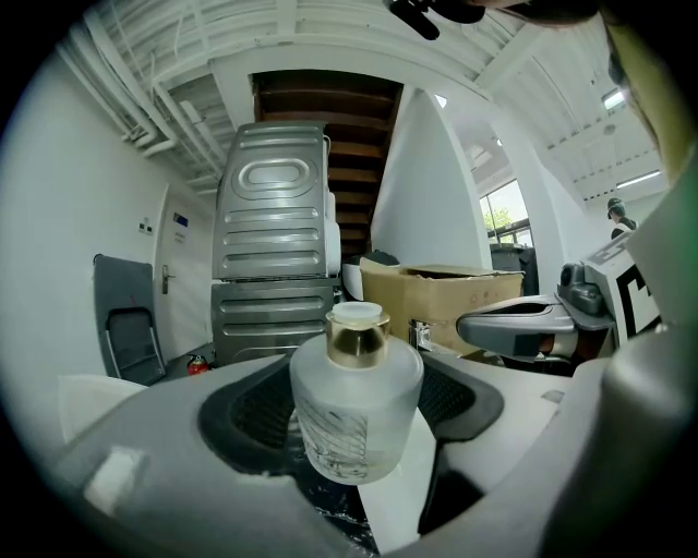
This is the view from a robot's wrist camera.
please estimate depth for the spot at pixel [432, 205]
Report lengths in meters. 1.100
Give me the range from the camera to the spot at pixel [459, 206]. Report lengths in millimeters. 850
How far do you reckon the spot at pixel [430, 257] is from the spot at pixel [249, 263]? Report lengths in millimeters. 1173
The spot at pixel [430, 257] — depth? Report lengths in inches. 46.7
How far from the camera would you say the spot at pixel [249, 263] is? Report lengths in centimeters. 57.7
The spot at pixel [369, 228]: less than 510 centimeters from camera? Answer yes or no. yes
